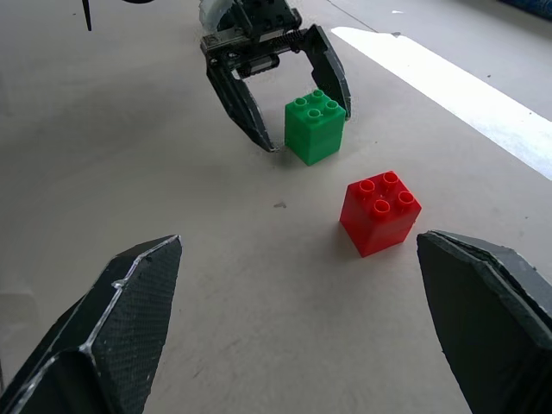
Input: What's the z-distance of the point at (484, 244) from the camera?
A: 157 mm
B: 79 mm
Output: B
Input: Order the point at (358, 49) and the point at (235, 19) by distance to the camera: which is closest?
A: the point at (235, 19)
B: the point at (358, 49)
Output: A
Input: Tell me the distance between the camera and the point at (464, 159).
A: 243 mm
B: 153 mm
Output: A
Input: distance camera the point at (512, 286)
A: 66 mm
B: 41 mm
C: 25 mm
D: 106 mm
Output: A
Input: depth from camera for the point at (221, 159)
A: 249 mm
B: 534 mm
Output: A
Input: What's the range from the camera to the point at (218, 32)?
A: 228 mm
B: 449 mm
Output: A
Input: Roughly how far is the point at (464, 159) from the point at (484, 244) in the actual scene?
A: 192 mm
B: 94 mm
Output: A
